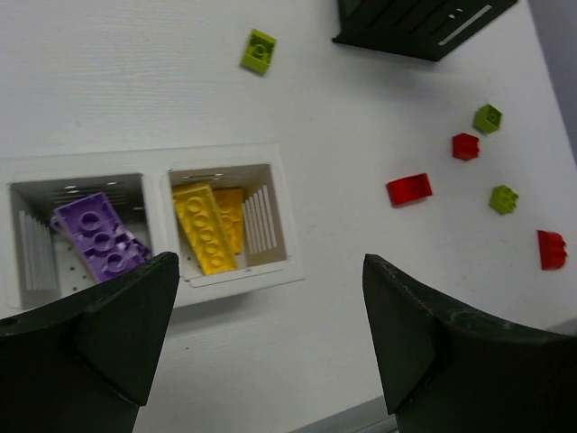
Prompt: how far away is the lime green lego @ x=257, y=58 from the camera in this shot
A. 412mm B. 195mm C. 870mm D. 92mm
Response: A

Prompt: Quick check: width of the lime green lego @ x=257, y=58?
A. 15mm B. 32mm
Response: B

Prompt: Compare the depth of the black box and the yellow lego @ x=195, y=205; which is closer to the camera?
A. the yellow lego B. the black box
Response: A

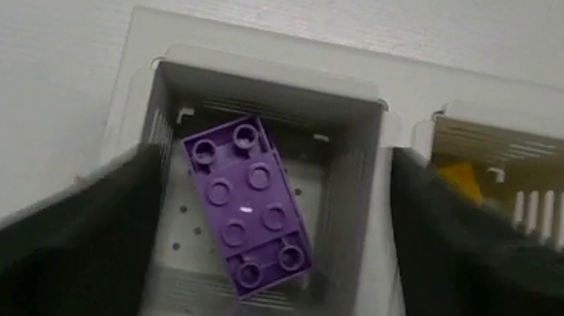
Prompt: how far away is the purple lego from the camera in this shot
A. 488mm B. 230mm C. 1034mm
Response: B

Prompt: Quick check: width of the purple lego?
A. 18mm B. 10mm C. 32mm
Response: C

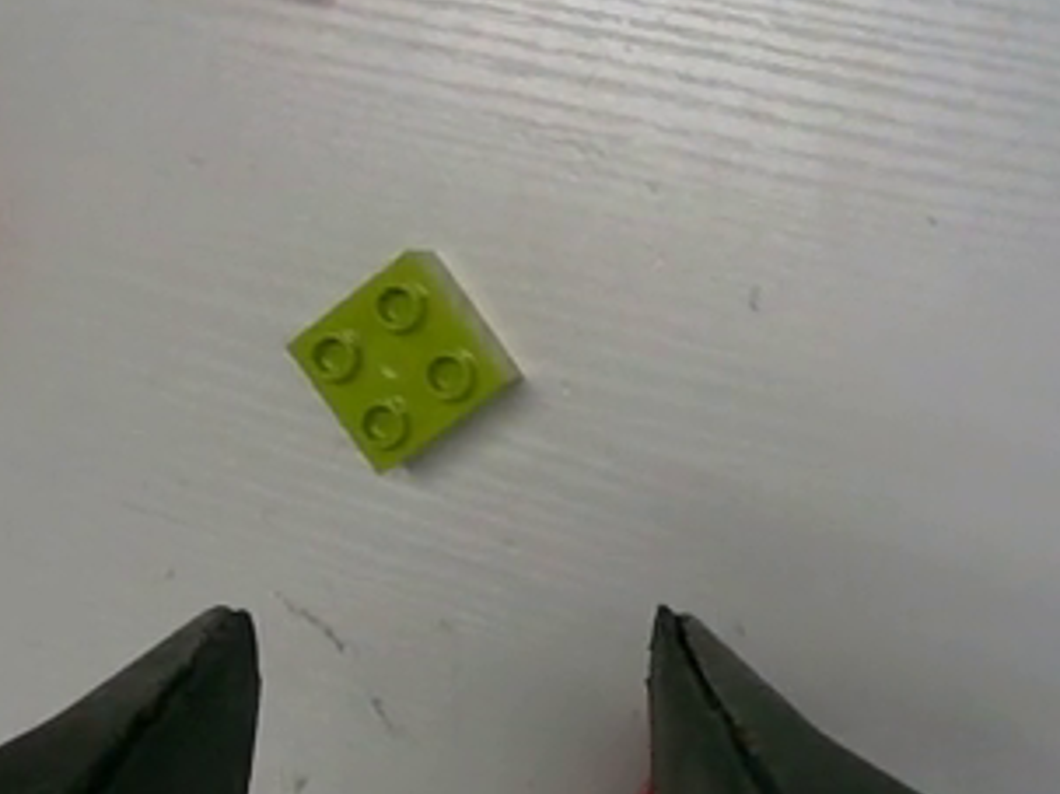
Prompt: how far away is the lime green lego @ x=404, y=362 from the camera in this shot
A. 152mm B. 265mm
Response: B

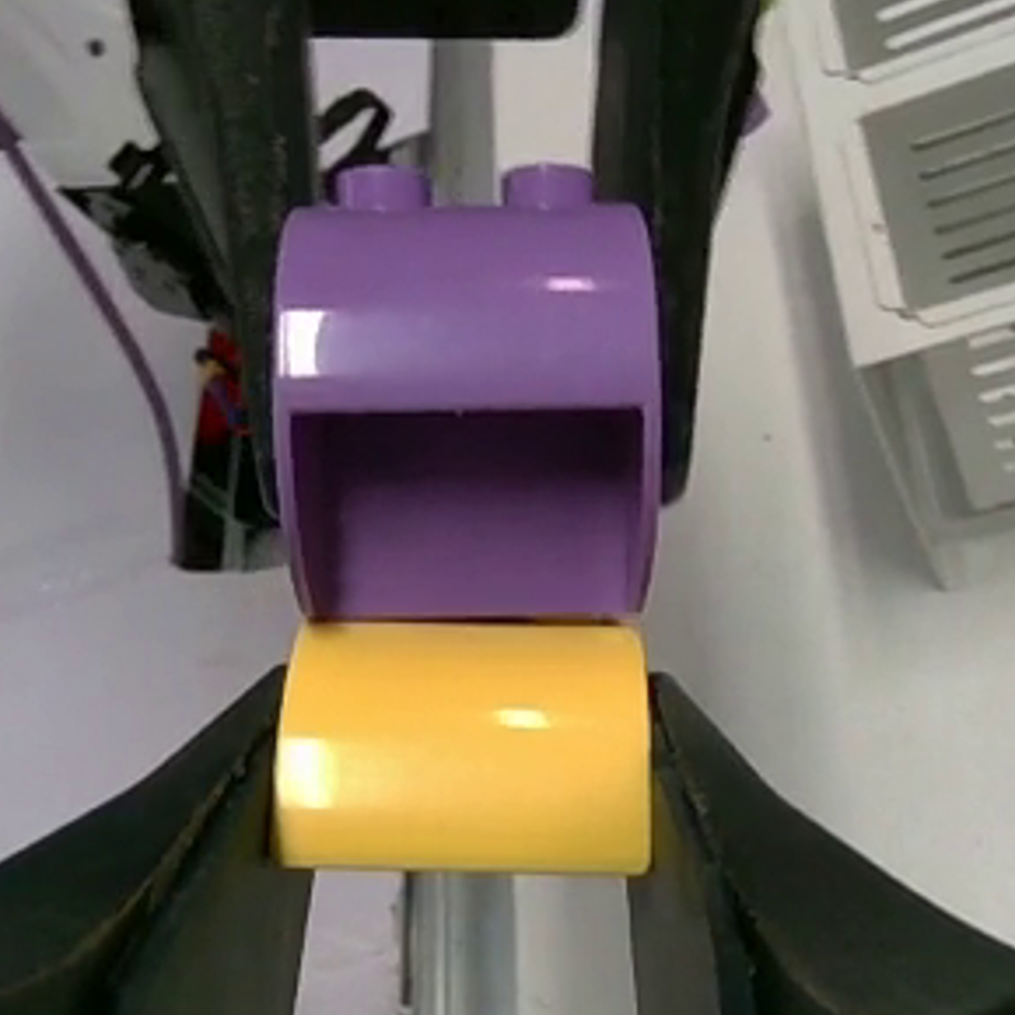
Prompt: how far away is the purple lego @ x=470, y=351 from the camera in this shot
A. 113mm B. 189mm
Response: A

